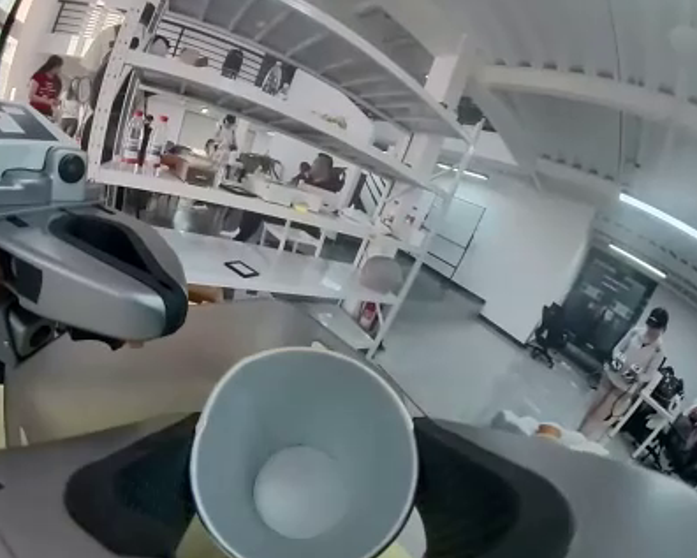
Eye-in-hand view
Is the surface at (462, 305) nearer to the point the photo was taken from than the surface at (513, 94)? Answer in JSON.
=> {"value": false}
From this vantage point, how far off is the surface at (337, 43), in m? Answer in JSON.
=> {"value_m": 1.08}
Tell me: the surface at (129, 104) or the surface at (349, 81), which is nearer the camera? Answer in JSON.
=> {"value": "surface at (129, 104)"}
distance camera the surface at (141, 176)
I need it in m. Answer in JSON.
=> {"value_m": 0.77}
